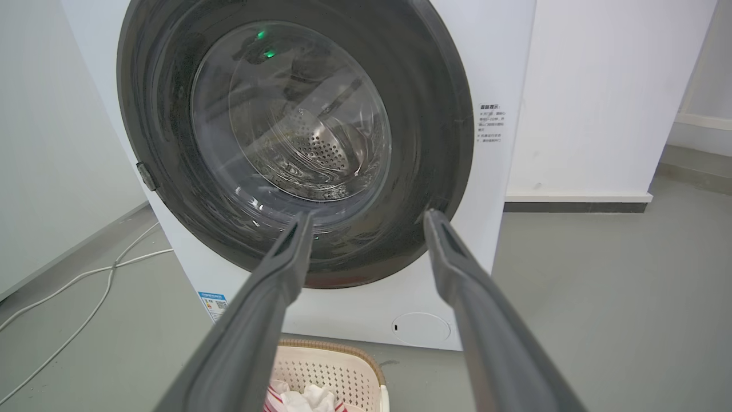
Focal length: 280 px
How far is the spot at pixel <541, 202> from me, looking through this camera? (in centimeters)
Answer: 103.8
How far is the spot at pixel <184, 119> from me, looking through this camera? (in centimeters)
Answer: 43.1
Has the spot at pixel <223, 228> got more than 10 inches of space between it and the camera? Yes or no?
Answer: Yes
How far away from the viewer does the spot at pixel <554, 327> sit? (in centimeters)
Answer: 63.8
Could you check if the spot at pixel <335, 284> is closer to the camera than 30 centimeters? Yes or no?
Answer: No
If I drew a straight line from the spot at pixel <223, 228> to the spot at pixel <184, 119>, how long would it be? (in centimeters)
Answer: 18.6
